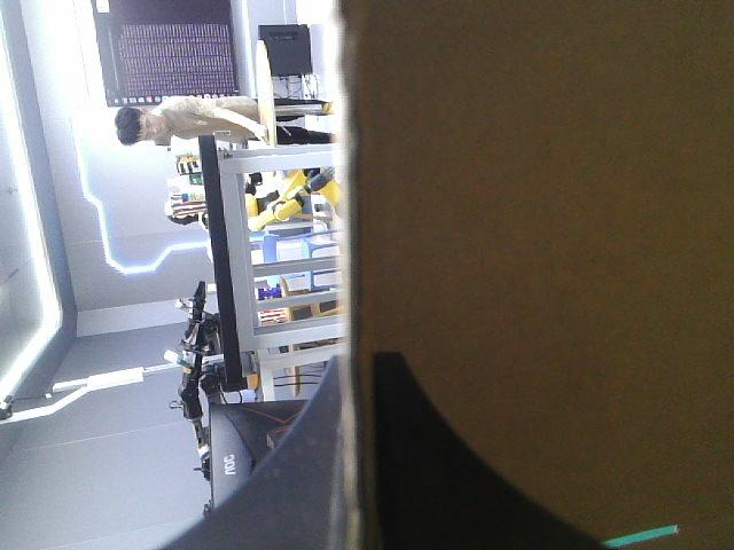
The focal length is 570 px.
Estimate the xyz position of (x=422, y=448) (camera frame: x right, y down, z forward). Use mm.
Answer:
(8, 29, 80)

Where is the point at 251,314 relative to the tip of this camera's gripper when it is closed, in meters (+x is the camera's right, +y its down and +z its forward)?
(-0.303, 0.153, 1.425)

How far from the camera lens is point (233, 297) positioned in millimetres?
1504

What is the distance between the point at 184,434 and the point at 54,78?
2.772 meters

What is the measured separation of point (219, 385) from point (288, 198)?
1.440 meters

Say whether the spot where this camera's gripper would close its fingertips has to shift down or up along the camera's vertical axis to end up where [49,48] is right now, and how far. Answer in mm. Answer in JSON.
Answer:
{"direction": "up", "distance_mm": 1478}

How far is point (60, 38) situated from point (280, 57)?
1.803m

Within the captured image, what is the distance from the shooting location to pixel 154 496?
125.96 inches

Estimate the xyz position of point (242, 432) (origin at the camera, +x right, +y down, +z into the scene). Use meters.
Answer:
(-0.294, 0.456, 1.397)

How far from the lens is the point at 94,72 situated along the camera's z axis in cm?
426.7

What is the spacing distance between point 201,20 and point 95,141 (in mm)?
1242

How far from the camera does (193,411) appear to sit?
1.540 m

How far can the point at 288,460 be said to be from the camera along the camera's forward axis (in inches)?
3.07

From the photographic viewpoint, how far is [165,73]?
14.142 feet

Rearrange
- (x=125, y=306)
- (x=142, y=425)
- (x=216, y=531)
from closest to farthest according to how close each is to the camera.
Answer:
(x=216, y=531) → (x=142, y=425) → (x=125, y=306)

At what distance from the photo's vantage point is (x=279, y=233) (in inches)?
142.42

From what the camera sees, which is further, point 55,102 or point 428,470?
point 55,102

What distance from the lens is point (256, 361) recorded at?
5.362 feet

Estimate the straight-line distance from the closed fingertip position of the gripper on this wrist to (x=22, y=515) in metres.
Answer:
3.823

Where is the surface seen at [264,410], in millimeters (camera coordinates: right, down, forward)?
(-252, 423, 1463)

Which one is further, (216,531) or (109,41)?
(109,41)

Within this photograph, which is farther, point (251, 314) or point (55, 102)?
point (55, 102)

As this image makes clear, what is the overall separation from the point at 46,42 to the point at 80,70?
0.921 feet

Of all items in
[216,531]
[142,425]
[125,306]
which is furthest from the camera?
[125,306]

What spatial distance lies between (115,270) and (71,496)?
2.012 metres

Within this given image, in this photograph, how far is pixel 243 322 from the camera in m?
1.536

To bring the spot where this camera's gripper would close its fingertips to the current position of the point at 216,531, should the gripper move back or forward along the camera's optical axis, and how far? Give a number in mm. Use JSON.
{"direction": "back", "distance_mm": 59}
